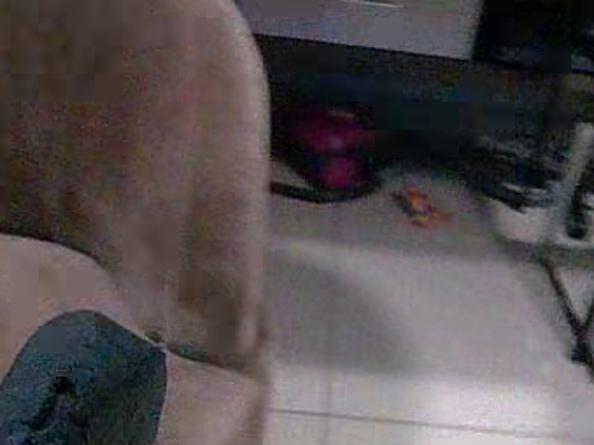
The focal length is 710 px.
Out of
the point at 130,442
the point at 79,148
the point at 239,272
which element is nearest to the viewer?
the point at 130,442

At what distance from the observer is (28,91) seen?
851 mm

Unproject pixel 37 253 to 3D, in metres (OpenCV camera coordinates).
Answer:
(-0.310, 0.039, 0.881)

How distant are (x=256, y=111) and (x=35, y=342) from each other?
25.12 inches

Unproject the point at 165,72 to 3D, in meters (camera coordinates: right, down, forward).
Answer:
(-0.129, -0.147, 0.738)

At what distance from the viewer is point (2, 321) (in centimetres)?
74.4

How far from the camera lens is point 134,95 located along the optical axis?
2.482ft

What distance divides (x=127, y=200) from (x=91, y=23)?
0.210 metres

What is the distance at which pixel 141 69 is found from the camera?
2.495 feet

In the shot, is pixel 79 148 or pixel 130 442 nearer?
pixel 130 442

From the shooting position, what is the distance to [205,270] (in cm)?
67.9

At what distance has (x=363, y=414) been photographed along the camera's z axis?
1.185m

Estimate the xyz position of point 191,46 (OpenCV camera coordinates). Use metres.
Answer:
(-0.103, -0.173, 0.741)

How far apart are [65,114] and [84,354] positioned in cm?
80.7

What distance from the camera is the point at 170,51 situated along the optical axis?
0.746 meters

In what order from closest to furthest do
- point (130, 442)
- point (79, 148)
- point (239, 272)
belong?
point (130, 442) → point (239, 272) → point (79, 148)

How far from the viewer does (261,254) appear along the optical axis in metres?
0.692

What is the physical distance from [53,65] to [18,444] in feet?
2.740

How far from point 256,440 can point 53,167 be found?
396 mm

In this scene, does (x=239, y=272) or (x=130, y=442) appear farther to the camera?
(x=239, y=272)

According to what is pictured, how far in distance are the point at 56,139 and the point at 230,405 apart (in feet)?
1.226

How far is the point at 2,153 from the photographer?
0.872 metres
